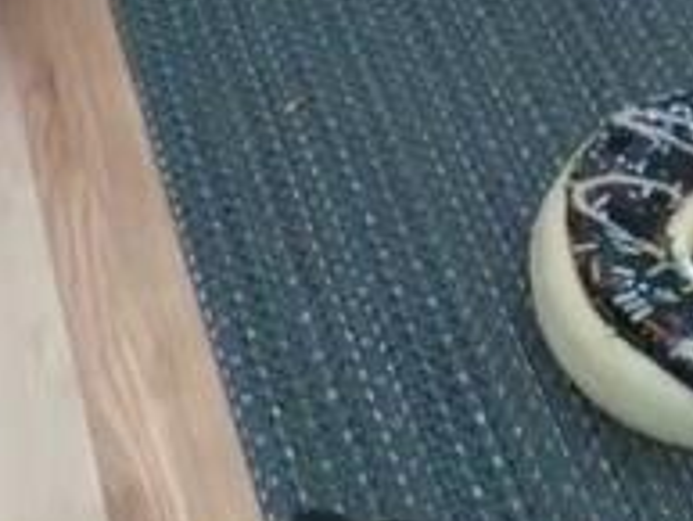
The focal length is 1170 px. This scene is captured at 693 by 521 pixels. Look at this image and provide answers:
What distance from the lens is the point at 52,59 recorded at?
12.54 inches

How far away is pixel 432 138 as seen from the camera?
30.0cm

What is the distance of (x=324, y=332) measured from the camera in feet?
0.887

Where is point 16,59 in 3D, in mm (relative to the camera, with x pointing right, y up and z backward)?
(-91, 54, -319)

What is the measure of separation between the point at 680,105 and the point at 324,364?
0.096m

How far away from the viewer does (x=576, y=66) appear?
12.26 inches

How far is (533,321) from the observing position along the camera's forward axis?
0.270 meters

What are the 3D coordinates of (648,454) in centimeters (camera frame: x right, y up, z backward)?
(6.4, -4.2, -25.2)

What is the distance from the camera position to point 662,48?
1.028ft

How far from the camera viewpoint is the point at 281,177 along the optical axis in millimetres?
295

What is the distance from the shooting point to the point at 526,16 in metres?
0.321

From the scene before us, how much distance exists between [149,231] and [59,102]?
5.0cm

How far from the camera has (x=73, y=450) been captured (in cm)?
25.5

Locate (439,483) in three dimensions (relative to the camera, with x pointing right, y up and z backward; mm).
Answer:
(20, -48, -249)

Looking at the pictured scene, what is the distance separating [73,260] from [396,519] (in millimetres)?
102
